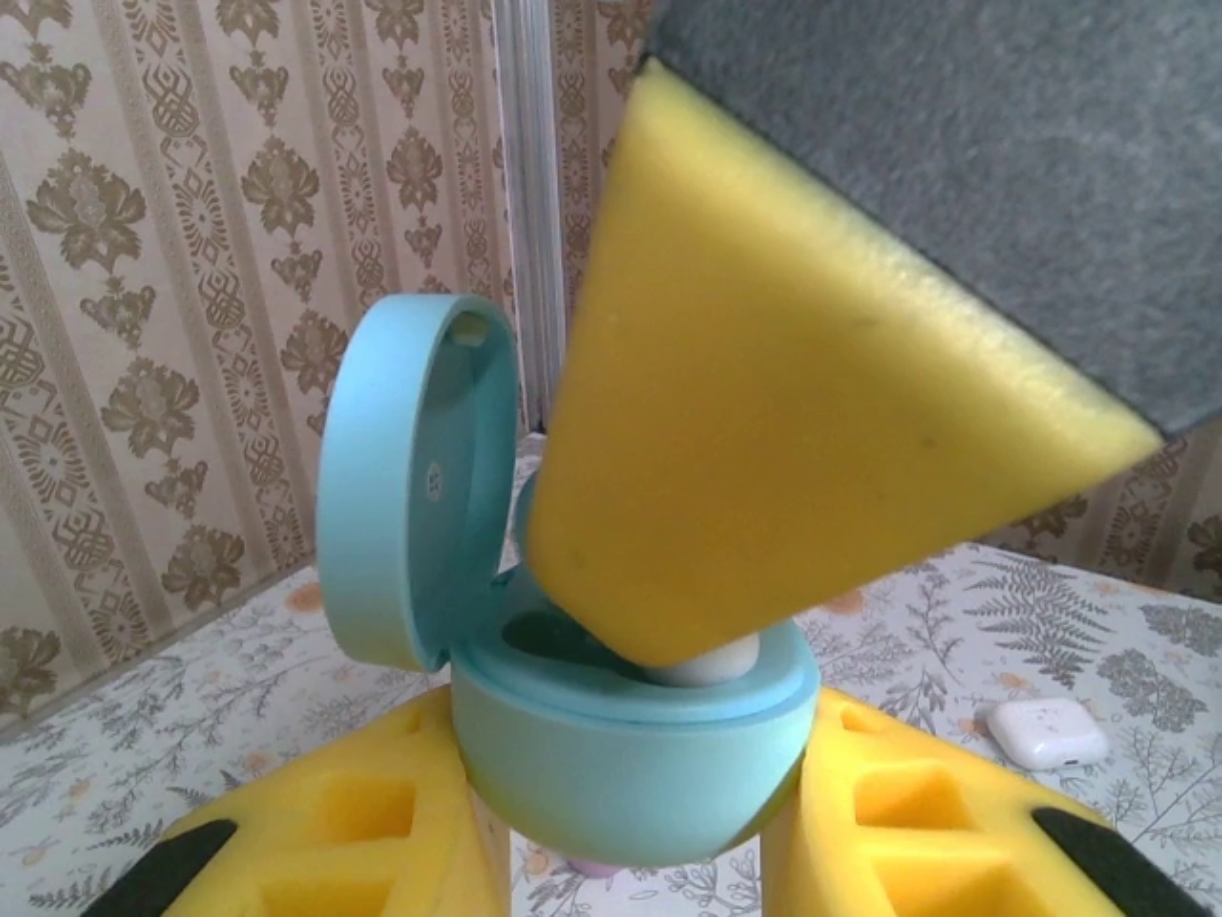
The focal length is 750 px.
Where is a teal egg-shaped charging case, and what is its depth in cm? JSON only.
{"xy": [617, 768], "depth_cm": 6.3}
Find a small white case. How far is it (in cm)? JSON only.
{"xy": [1045, 734], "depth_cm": 42.2}
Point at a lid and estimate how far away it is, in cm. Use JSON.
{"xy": [396, 558], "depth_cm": 6.1}
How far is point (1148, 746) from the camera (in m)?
0.437
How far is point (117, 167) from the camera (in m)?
0.480
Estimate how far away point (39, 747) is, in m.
0.454
